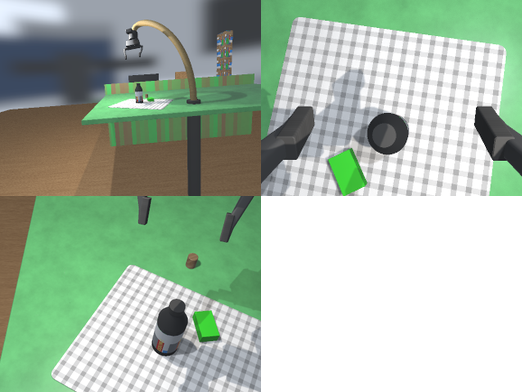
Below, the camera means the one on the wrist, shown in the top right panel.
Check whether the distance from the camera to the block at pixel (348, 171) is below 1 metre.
yes

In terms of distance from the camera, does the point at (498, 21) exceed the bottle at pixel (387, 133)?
yes

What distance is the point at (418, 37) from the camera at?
about 524 millimetres

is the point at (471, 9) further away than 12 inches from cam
yes

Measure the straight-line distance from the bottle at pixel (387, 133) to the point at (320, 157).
about 210 millimetres

